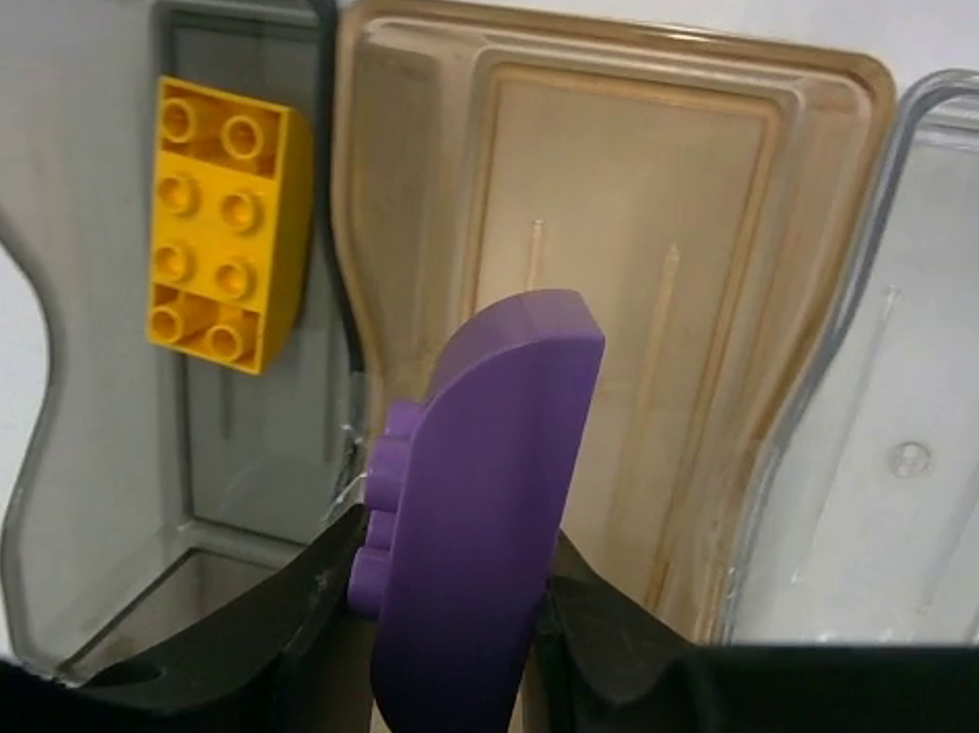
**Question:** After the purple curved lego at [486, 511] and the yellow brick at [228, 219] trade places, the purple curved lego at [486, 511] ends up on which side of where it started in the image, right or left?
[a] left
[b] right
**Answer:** [a]

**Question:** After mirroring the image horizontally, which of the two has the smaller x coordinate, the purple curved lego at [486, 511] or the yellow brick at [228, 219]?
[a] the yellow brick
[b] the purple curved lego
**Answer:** [b]

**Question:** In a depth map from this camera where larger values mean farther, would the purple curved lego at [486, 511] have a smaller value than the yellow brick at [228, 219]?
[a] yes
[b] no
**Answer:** [a]

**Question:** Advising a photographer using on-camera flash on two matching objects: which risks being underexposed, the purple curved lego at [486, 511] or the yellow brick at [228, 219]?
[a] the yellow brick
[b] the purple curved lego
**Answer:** [a]

